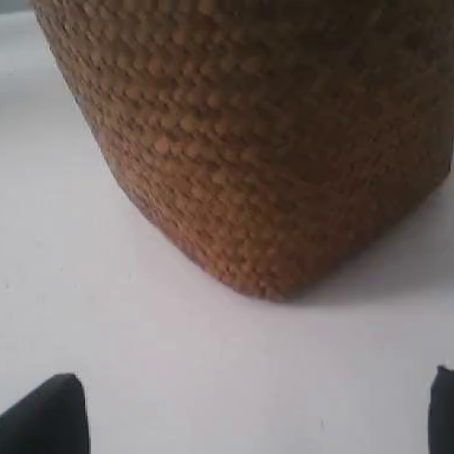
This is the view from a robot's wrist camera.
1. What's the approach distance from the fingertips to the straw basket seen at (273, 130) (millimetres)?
119 millimetres
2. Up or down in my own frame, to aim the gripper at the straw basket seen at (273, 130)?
up
